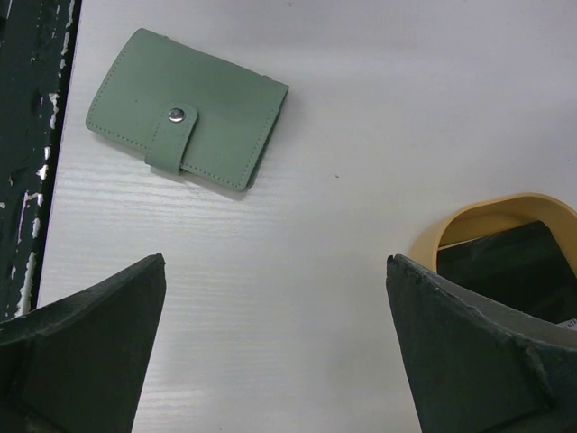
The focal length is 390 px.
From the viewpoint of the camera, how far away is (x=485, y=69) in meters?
0.292

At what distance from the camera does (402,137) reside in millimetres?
267

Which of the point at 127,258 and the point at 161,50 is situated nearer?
the point at 127,258

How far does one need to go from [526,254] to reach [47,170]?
0.286 meters

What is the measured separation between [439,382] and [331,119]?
19.5 cm

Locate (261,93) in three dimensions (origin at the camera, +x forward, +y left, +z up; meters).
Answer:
(0.248, 0.018, 0.078)

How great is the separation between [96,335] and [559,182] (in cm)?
30.4

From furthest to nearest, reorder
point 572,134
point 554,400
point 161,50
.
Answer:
point 572,134, point 161,50, point 554,400

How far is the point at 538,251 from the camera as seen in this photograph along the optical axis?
230mm

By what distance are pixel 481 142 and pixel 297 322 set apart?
18.0 cm

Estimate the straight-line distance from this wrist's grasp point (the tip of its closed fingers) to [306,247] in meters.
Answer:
0.090

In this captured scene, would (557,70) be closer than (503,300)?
No

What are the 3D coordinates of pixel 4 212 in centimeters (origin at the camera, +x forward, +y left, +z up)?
(21.7, 16.2, 0.2)

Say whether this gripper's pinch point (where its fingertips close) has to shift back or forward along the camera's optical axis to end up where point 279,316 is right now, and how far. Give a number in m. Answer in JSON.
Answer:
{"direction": "forward", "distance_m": 0.076}

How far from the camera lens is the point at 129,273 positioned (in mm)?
119

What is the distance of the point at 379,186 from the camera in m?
0.255

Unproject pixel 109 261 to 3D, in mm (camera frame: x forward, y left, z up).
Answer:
(220, 103, -26)

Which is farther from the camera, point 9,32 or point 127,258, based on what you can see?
point 9,32

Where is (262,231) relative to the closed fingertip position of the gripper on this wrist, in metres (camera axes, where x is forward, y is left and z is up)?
(0.088, 0.010, 0.008)

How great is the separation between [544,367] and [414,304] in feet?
0.189

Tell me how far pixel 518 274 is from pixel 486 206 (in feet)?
0.148

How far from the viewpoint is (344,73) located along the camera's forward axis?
0.273 meters

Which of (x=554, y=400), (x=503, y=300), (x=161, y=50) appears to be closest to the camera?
(x=554, y=400)

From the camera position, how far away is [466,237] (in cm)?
23.7

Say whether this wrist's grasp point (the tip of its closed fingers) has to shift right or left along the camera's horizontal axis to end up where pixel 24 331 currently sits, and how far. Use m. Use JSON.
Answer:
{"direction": "left", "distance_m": 0.047}

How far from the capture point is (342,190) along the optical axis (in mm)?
251

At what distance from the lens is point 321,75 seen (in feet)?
0.887
